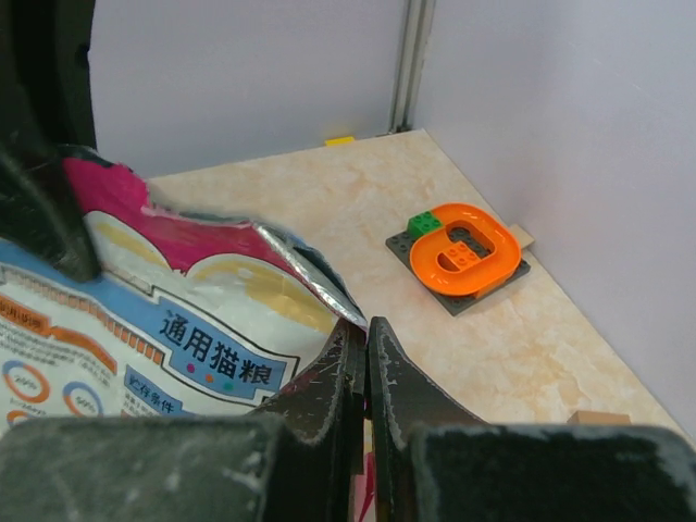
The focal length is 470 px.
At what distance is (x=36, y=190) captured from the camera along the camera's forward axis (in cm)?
15.9

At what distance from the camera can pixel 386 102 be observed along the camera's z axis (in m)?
0.776

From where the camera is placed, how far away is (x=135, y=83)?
0.612m

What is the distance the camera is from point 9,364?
232mm

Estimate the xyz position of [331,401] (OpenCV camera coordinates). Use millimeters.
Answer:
(-3, 25, 83)

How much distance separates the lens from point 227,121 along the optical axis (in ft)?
2.285

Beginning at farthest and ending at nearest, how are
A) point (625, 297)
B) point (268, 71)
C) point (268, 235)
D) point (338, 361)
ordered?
point (268, 71)
point (625, 297)
point (268, 235)
point (338, 361)

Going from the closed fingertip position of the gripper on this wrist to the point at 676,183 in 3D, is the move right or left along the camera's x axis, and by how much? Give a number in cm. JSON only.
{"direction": "right", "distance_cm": 28.2}

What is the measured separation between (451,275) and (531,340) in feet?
0.367

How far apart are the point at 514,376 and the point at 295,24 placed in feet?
1.715

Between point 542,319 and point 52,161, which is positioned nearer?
point 52,161

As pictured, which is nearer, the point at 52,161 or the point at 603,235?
the point at 52,161

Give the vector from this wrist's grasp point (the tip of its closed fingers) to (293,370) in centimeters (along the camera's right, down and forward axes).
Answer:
(-2.5, 1.5, 1.2)

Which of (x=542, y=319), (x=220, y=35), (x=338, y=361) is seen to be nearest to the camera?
(x=338, y=361)

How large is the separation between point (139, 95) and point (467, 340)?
1.683 feet

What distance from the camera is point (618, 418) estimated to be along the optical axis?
1.395 feet

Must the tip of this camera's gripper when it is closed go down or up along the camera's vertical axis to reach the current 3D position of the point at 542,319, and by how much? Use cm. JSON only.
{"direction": "down", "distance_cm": 4.5}

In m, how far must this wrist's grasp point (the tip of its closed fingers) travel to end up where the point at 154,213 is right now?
0.080

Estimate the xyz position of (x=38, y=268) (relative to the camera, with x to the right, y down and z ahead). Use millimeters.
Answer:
(-128, 3, 202)

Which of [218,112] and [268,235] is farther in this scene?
[218,112]

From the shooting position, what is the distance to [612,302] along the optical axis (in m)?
0.487

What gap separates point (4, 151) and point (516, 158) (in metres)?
0.541

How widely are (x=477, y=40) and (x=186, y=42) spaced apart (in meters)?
0.366

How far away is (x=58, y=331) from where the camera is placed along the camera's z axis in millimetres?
211

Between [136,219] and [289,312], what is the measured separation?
2.44 inches

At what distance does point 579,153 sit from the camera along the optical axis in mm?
481

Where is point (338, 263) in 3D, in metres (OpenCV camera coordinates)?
(-0.010, 0.003, 0.558)
